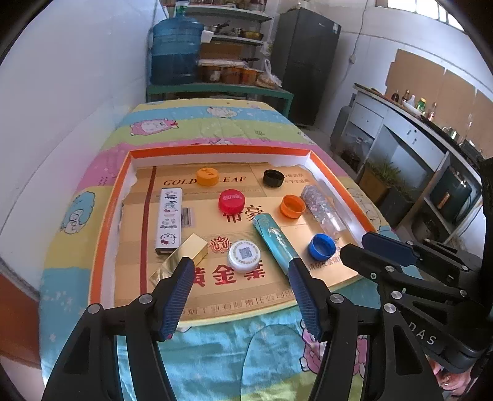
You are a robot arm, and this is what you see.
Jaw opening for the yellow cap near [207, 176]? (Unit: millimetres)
31 millimetres
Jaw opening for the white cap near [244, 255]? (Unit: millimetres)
31 millimetres
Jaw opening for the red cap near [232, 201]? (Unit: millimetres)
29 millimetres
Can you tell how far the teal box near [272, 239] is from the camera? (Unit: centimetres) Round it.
19 centimetres
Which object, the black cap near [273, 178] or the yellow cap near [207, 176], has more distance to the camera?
the black cap
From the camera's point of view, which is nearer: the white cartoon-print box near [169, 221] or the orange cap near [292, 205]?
the white cartoon-print box
